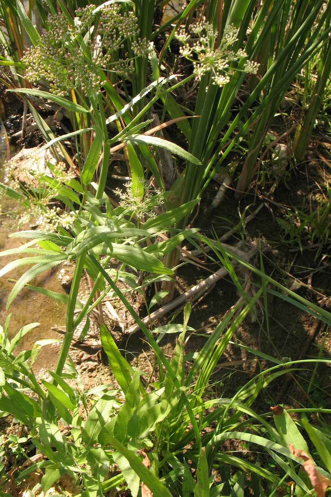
> What's the length of the vector from the umbel flower head on long stalk near (84, 49) to the dry broken stick near (189, 294)? Reply in plain English.
Around 0.457 m.
> What would you say the width of the white umbel flower cluster near (213, 53) is? Reply in plain English.
My estimate is 0.066 m.
> how big is the lance-shaped leaf near (51, 98) lengthwise
Reply in plain English.
close to 0.089 m
